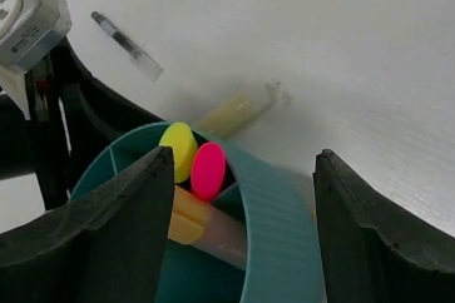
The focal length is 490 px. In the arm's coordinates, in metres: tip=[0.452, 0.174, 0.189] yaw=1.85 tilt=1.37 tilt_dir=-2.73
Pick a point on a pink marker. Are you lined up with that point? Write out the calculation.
Pink marker: pixel (207, 174)
Going straight down, the gripper lands at: (415, 243)
Offset right in the picture ≈ -0.061 m
Offset up in the picture ≈ 0.021 m
Picture right, in the arm's axes = (cos(yaw), sin(yaw)) = (cos(1.85), sin(1.85)) = (-0.276, 0.961)
Picture up, in the arm's axes = (-sin(yaw), cos(yaw)) = (-0.961, -0.276)
Move = offset right × picture right + offset up × picture up = -0.061 × (-0.276, 0.961) + 0.021 × (-0.961, -0.276) = (-0.003, -0.064) m
New position = tip + move = (0.452, 0.174) + (-0.003, -0.064) = (0.449, 0.110) m
Distance to move = √((-0.003)² + (-0.064)²) = 0.064 m
Lined up (within 0.02 m)? 0.064 ≥ 0.02, so no
